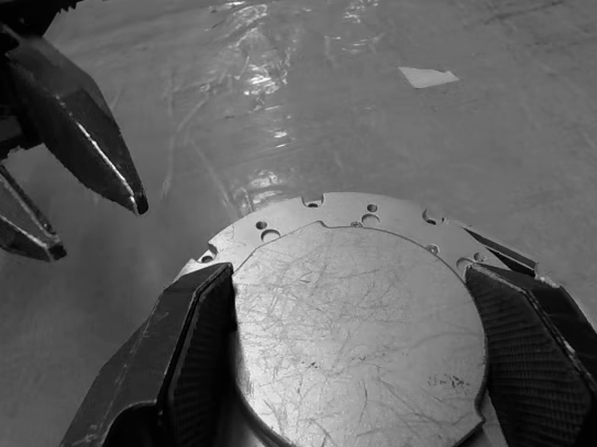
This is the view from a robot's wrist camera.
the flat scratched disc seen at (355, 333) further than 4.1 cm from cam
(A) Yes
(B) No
A

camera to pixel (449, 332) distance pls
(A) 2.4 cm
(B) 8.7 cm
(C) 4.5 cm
B

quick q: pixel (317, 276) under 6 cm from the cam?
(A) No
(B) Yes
A

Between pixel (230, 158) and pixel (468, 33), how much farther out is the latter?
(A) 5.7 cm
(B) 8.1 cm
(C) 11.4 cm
A

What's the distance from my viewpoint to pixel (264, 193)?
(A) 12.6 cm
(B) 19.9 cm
B

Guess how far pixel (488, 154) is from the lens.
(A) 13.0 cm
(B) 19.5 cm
B

